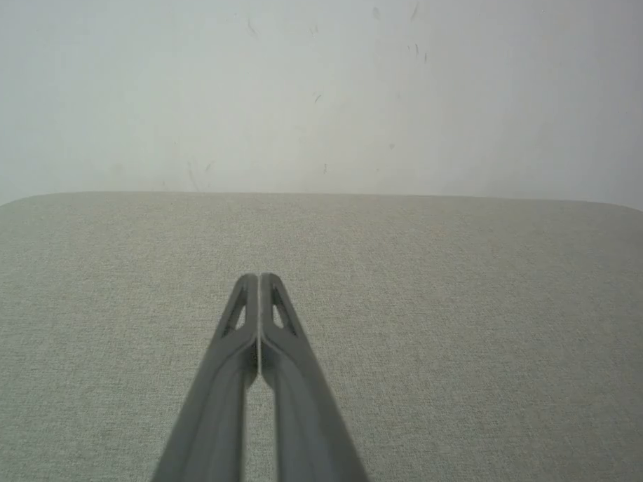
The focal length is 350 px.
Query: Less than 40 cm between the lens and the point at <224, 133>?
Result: no
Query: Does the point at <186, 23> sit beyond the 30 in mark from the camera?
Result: no
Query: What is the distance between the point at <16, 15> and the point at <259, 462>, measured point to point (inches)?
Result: around 28.5 in
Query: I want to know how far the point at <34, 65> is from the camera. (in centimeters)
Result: around 51.0 cm
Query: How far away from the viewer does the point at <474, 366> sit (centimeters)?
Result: around 26.9 cm
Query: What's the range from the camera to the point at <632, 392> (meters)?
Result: around 0.272 m
